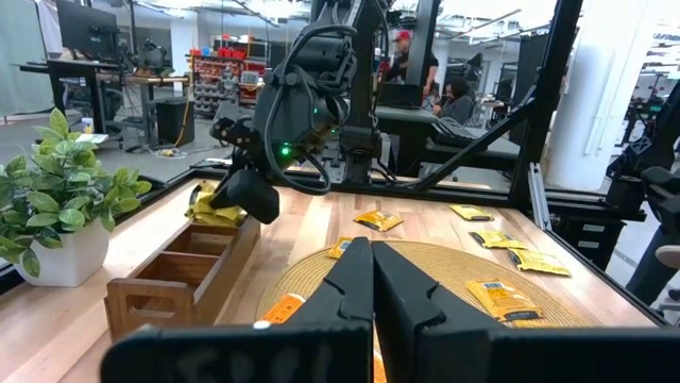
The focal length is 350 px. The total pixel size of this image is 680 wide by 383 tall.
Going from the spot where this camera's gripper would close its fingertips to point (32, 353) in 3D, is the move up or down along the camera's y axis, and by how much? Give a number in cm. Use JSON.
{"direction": "down", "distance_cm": 13.1}

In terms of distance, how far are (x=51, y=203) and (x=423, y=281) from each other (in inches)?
17.72

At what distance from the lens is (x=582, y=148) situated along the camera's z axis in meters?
3.109

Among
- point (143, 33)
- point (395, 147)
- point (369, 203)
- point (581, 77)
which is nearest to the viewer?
point (369, 203)

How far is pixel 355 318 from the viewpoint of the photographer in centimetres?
6.0

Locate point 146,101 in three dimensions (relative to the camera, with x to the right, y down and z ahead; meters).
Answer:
(-2.067, -0.976, 3.585)

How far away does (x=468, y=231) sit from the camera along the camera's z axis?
65.1cm

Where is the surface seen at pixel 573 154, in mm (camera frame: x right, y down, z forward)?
(2122, -367, 3143)

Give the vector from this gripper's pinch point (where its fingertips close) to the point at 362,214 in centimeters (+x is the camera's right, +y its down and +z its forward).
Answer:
(2.9, 2.0, 57.1)

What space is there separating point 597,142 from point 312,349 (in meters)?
3.822

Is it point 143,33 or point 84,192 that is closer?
point 84,192

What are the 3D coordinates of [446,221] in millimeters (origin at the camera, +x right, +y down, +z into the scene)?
(206, 54, 683)

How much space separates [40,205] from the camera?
368 mm

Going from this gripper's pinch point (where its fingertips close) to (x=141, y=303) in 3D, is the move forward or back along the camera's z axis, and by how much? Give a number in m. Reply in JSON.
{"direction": "forward", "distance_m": 0.217}

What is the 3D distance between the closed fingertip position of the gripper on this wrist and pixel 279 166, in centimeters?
32.4

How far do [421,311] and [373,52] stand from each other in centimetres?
64.6

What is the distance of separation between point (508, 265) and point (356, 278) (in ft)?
1.796

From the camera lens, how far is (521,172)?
0.760m

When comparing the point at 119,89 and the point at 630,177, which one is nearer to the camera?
the point at 630,177

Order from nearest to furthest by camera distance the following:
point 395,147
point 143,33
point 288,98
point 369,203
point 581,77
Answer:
point 288,98
point 369,203
point 395,147
point 581,77
point 143,33

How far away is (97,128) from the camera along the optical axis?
3452 millimetres

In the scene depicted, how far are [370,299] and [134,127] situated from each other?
4.245m

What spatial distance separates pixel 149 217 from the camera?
58.8 cm

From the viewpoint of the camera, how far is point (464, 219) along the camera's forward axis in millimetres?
697

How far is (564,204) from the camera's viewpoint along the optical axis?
0.838m

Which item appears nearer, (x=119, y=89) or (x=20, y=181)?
(x=20, y=181)

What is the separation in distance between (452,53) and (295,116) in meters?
4.352
